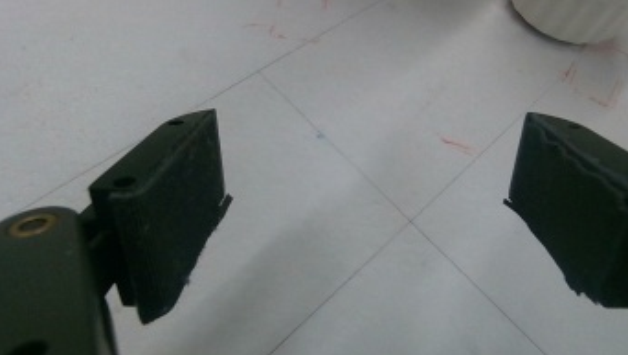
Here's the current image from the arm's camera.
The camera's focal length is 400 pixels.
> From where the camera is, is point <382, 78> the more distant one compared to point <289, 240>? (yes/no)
Yes
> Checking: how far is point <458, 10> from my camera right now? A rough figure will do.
Around 203 millimeters.
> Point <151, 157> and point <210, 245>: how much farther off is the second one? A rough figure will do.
Estimated 58 millimeters.
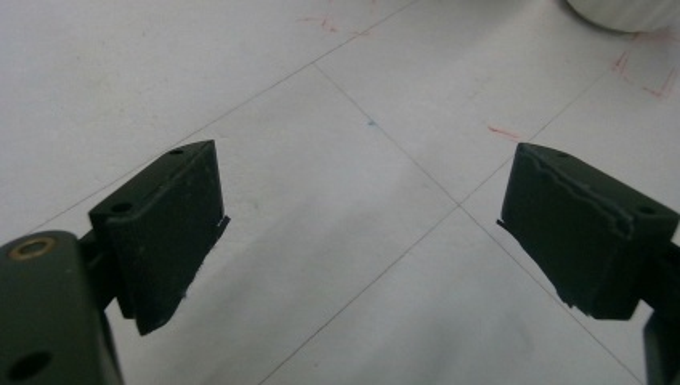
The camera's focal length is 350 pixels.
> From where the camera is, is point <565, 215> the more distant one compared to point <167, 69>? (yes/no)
No
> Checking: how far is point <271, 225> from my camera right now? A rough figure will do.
Around 130 millimeters.
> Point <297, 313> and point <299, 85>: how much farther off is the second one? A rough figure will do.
Estimated 39 millimeters.
